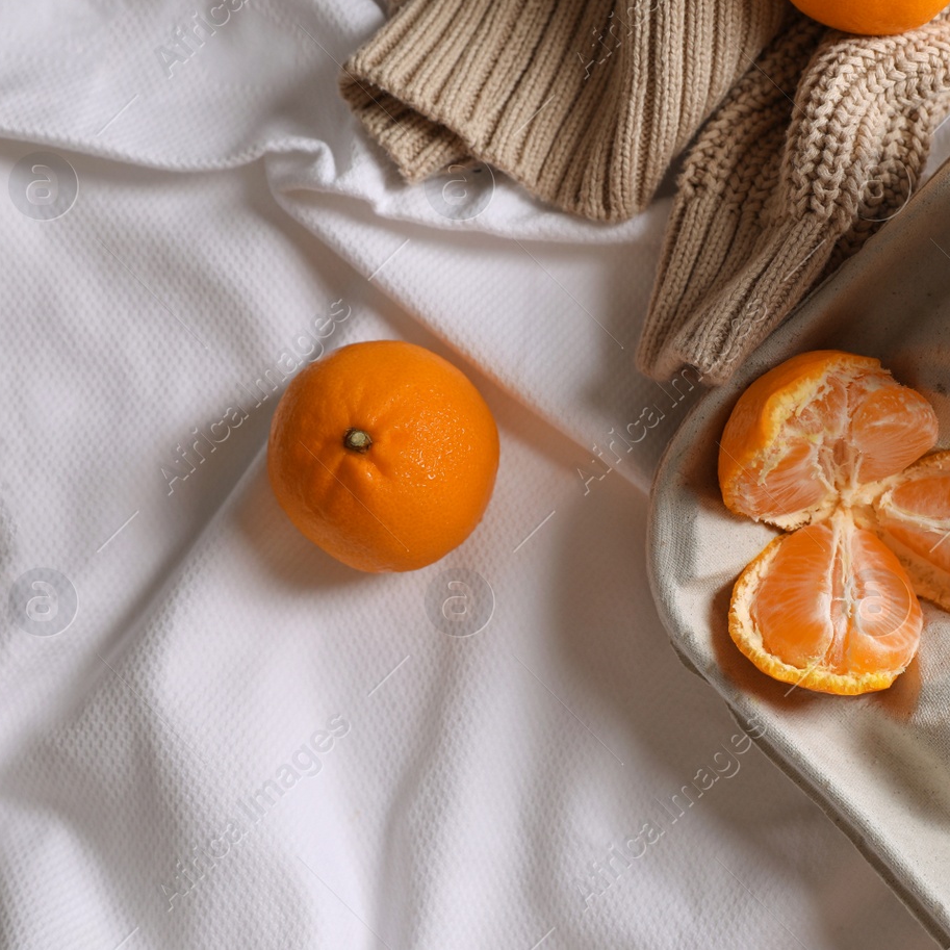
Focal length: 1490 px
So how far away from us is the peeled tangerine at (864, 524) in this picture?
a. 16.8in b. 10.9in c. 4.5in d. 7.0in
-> a.
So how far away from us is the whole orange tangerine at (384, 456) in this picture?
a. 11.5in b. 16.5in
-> b.
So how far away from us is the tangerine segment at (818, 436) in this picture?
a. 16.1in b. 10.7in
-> a.
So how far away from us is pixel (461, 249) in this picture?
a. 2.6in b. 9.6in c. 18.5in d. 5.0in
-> c.
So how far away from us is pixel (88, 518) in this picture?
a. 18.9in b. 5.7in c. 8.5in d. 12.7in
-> a.
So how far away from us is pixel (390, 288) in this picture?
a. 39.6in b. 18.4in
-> b.
